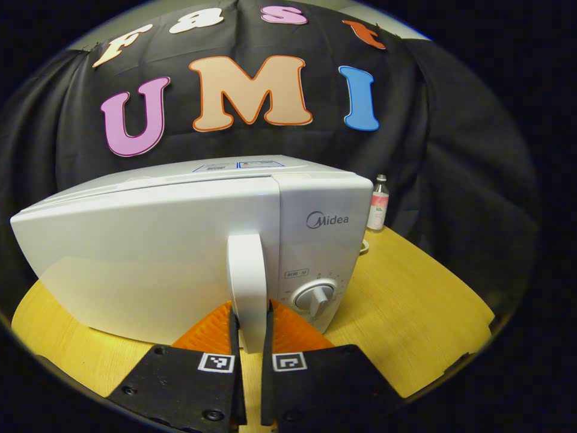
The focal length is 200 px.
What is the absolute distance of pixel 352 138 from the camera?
546 mm

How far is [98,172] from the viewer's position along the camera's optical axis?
1.287 ft

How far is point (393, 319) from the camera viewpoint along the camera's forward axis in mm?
227

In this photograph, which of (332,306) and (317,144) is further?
(317,144)

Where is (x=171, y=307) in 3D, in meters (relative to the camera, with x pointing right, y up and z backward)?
(-0.099, -0.092, -0.128)

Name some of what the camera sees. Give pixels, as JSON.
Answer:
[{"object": "yellow wooden desk", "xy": [410, 300]}]

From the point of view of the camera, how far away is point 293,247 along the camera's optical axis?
0.130 meters

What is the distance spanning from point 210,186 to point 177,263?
66 millimetres

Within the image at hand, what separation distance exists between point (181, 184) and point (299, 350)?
5.11 inches

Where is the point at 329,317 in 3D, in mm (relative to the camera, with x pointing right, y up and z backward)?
(52, -128, -188)

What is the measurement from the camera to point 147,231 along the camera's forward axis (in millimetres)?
99

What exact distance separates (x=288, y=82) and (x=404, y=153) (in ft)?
1.620

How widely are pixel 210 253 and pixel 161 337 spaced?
0.538 ft

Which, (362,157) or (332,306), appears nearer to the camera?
(332,306)

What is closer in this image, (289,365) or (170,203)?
(289,365)

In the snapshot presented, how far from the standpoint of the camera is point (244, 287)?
0.321 feet

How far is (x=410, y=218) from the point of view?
67.9 centimetres

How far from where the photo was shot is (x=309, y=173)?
0.135m
